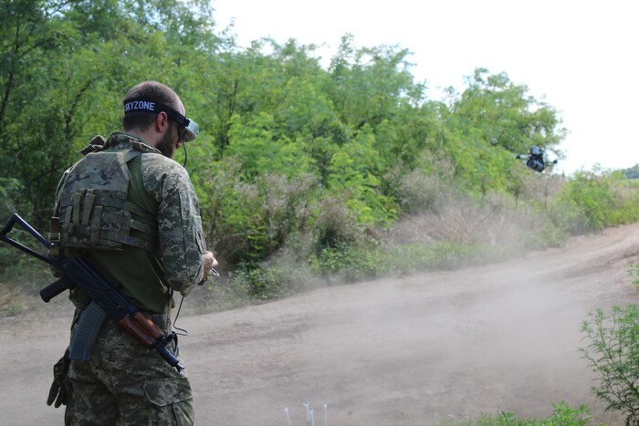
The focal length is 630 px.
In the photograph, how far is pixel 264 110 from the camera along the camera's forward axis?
47.8 ft

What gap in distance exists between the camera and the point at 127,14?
1658 centimetres

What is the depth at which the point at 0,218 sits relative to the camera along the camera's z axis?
9641mm

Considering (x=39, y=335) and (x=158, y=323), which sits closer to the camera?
(x=158, y=323)

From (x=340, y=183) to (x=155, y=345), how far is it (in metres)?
11.0

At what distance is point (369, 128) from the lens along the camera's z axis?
1620 cm

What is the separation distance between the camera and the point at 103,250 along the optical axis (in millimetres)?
2959

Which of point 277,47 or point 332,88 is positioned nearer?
point 332,88

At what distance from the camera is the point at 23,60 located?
10227mm

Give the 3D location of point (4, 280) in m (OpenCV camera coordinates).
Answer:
(-4.68, 1.00, 9.32)

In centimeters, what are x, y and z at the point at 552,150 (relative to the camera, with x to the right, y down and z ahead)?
(804, -214, 2166)

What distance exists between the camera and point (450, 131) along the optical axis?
715 inches

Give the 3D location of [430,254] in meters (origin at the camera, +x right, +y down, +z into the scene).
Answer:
(2.10, 0.80, 11.92)

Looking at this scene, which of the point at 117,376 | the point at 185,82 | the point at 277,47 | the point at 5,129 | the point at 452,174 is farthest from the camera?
the point at 277,47

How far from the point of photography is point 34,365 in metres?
6.64

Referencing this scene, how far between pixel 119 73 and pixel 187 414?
9397mm

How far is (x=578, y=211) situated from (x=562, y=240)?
2111 millimetres

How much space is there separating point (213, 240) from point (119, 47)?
409 cm

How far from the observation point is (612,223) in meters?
17.2

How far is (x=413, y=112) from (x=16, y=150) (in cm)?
1032

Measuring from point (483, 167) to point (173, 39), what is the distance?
9252 millimetres

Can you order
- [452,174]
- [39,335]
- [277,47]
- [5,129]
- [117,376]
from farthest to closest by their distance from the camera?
[277,47] → [452,174] → [5,129] → [39,335] → [117,376]

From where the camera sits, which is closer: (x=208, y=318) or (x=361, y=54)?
(x=208, y=318)
